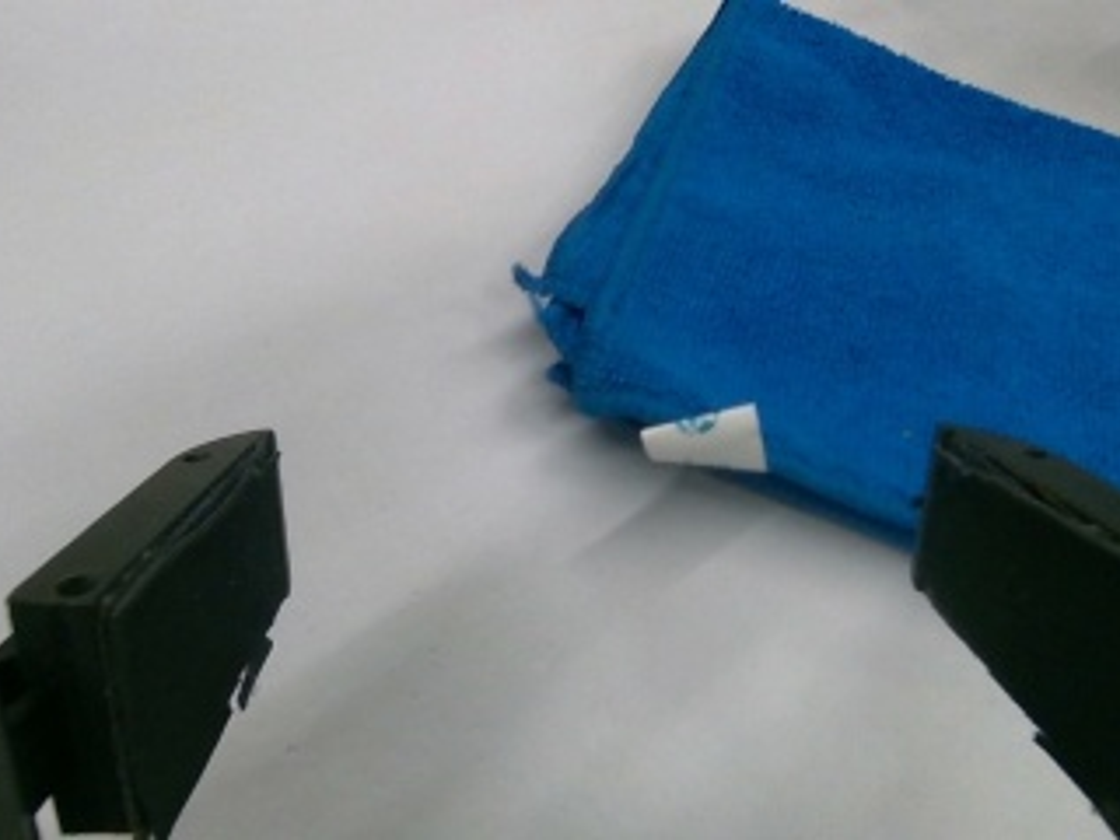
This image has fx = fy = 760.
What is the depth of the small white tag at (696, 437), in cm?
14.7
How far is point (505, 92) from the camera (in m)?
0.230
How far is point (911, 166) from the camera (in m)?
0.207
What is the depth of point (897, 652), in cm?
14.6
